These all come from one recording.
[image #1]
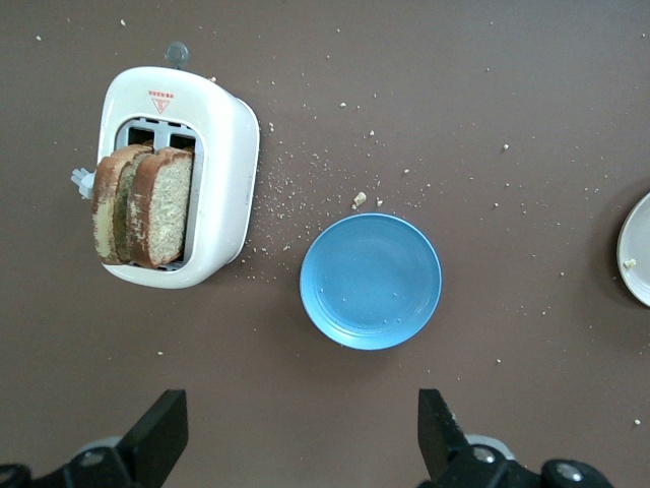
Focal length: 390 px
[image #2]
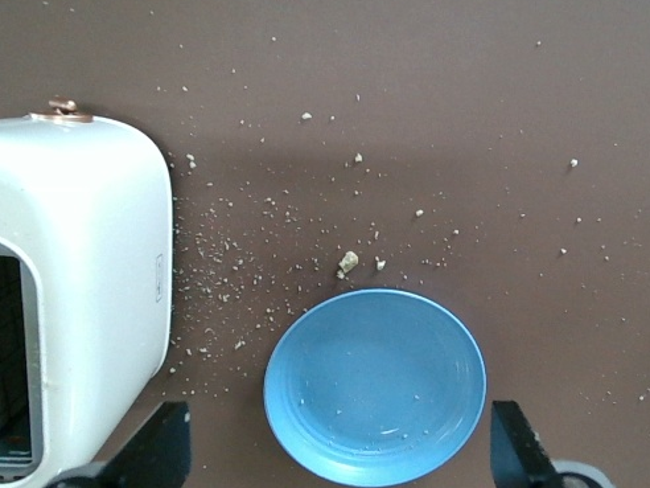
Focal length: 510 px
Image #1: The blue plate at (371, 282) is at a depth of 56.6 cm.
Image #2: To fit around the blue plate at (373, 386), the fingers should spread 19.7 cm.
